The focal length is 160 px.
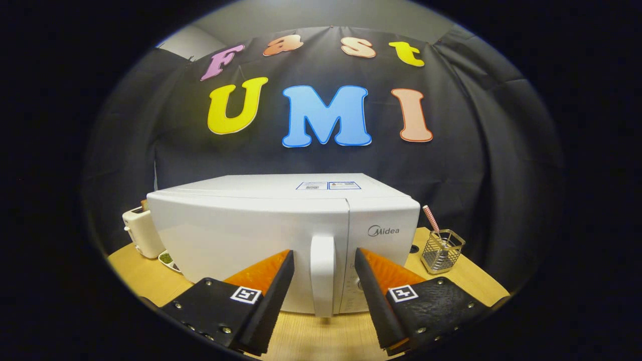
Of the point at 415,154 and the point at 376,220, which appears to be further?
the point at 415,154

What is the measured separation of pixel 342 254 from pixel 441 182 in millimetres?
605

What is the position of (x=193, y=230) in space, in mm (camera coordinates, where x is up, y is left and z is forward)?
(-65, 170, 155)

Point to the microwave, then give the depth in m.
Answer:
(240, 236), 0.151 m

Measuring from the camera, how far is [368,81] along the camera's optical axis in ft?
1.776

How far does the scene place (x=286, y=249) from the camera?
150 mm

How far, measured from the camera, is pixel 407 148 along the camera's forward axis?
0.566 metres

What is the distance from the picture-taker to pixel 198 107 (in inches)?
21.82

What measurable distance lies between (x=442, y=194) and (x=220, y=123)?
1004 millimetres

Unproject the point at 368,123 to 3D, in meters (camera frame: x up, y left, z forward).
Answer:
(0.275, -0.164, 0.565)

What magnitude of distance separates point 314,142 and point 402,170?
1.149 feet

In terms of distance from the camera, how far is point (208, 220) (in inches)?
5.91

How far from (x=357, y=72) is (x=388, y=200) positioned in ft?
2.315

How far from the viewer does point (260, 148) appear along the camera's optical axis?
58.9 cm

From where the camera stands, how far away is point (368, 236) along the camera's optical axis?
145 millimetres

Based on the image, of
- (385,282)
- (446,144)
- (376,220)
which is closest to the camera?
(385,282)

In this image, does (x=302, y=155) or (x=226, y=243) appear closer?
(x=226, y=243)

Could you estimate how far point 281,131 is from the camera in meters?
0.579
